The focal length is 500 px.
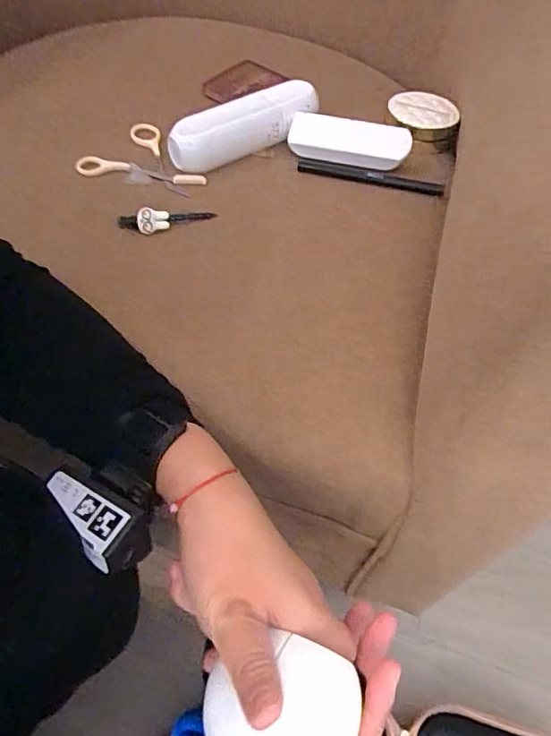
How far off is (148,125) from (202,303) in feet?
0.808

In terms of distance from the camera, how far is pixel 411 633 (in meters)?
0.656

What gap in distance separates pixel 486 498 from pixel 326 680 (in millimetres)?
142

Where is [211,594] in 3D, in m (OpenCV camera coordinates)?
(-0.032, 0.113, 0.251)

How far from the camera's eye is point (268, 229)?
1.476ft

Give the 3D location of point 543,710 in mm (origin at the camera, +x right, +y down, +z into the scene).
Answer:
(327, 417, 614)

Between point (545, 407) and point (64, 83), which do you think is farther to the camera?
point (64, 83)

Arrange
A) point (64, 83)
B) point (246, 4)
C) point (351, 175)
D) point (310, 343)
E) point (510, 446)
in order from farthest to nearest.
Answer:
point (246, 4), point (64, 83), point (351, 175), point (310, 343), point (510, 446)

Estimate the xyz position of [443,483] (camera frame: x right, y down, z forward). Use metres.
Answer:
(0.105, 0.072, 0.313)

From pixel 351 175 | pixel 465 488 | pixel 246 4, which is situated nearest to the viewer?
pixel 465 488

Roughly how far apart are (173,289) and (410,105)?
0.330m

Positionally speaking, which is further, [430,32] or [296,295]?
[430,32]

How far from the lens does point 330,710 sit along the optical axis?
0.239 metres

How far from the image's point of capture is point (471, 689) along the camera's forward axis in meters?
0.621

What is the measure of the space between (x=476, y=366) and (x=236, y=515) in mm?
145

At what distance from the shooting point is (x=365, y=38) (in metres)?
0.653

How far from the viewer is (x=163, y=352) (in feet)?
1.222

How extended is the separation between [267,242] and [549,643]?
63.9 cm

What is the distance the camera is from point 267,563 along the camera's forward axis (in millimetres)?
258

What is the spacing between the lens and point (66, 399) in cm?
36.6

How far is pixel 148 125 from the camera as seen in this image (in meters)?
0.519

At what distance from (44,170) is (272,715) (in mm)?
493
